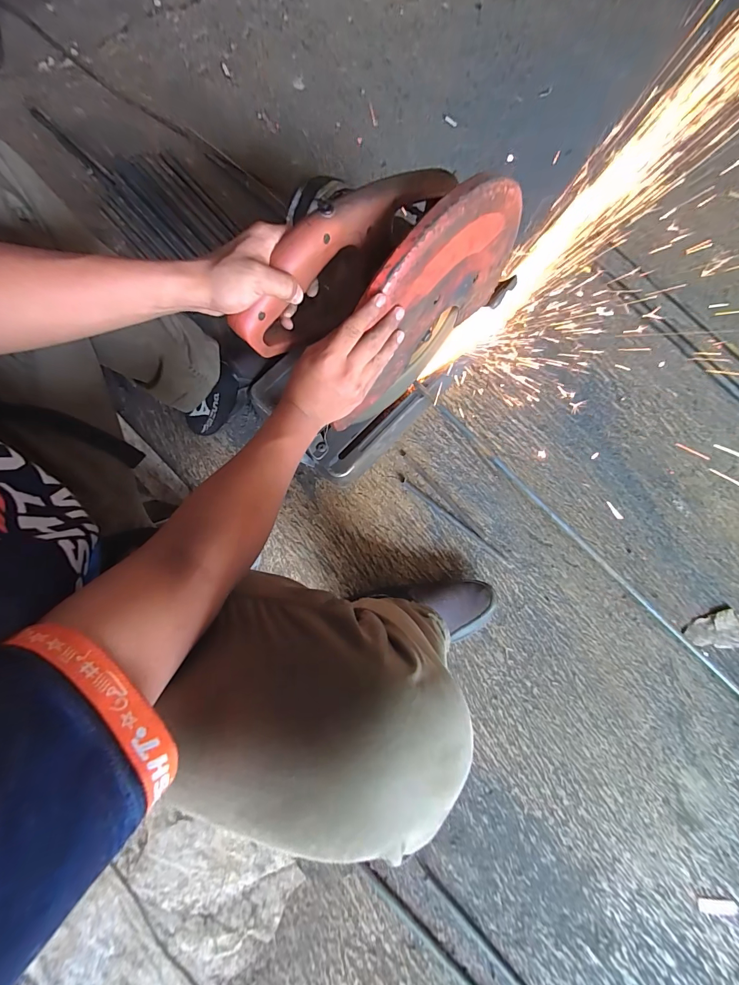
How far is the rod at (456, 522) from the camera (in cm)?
70.0
